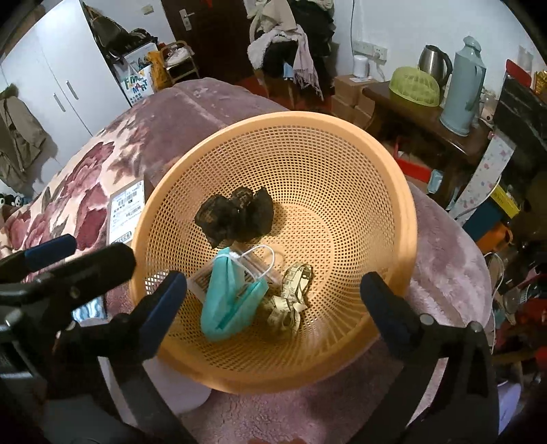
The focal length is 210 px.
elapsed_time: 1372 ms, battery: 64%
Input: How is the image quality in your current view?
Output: The scene is evenly lit and mostly clear, with a slight wide-angle distortion.
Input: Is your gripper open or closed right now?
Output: It's open
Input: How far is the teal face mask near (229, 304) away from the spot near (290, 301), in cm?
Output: 6.0 cm
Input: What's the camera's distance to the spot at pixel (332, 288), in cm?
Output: 20.9 cm
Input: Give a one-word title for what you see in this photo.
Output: Bowl
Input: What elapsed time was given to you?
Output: 1372 ms
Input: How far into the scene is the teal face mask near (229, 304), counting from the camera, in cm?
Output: 16.1 cm
